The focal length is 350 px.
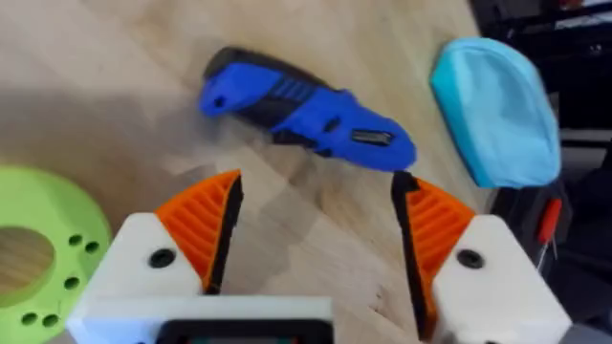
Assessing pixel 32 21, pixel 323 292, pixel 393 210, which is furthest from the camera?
pixel 393 210

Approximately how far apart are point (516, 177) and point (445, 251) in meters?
0.376

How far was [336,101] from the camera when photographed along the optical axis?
0.813ft

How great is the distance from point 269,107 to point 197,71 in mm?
52

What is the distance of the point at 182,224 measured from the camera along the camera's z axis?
5.45 inches

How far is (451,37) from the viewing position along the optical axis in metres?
0.406

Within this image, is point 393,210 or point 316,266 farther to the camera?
point 393,210

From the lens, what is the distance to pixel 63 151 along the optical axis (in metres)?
0.183

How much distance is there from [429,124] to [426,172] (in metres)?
0.055

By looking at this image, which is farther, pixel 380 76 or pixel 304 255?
pixel 380 76

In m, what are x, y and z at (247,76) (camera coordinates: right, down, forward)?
(-0.037, -0.053, 0.204)

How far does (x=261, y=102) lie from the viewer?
8.42 inches

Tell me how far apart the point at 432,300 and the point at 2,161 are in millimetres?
200

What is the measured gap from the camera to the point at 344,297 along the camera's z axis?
1.106 ft

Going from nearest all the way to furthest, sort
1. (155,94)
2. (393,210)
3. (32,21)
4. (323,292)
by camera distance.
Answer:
(32,21) → (155,94) → (323,292) → (393,210)

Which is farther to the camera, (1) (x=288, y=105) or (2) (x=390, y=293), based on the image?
(2) (x=390, y=293)

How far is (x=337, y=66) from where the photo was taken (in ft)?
0.977

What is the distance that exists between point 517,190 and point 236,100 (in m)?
0.475

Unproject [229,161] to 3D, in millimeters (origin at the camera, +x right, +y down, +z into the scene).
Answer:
(-56, -4, 245)

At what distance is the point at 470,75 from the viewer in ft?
1.207

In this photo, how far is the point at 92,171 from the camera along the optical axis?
0.192 metres

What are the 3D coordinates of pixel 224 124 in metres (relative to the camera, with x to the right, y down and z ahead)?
(-0.059, -0.029, 0.239)

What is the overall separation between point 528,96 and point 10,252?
0.424 m
